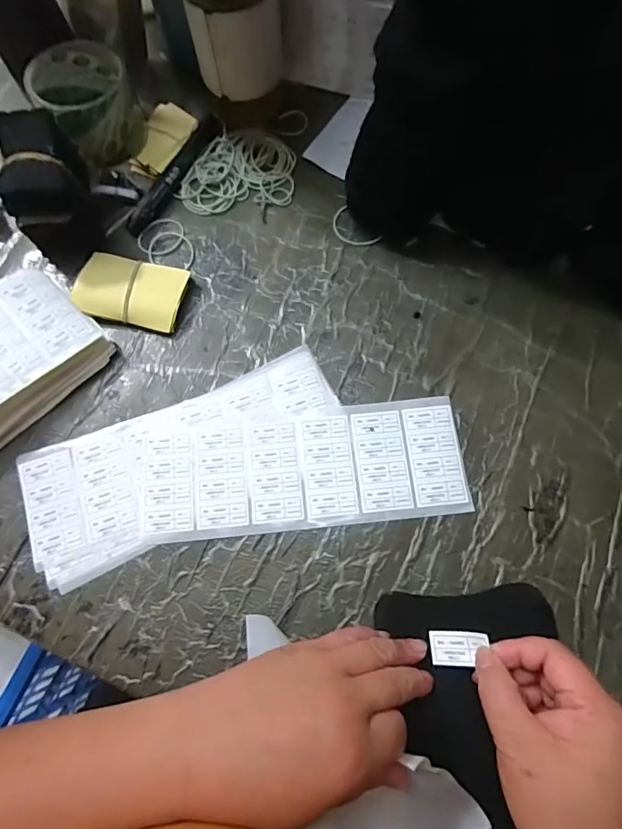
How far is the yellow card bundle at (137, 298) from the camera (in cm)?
41.5
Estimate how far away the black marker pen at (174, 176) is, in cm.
45.0
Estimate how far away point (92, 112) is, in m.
0.40
